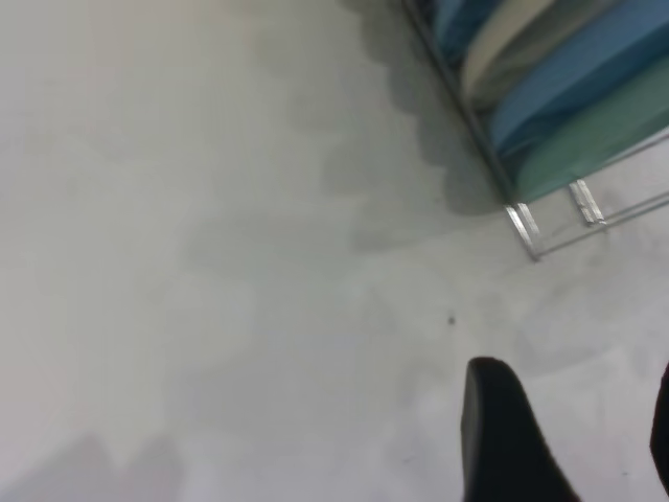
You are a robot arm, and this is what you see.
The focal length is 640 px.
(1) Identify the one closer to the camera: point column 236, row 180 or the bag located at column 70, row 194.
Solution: not in view
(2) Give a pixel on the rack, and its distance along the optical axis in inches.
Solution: column 538, row 235, 18.0 inches
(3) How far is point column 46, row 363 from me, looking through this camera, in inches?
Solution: 9.8 inches
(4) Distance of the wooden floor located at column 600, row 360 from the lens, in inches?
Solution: wooden floor not visible
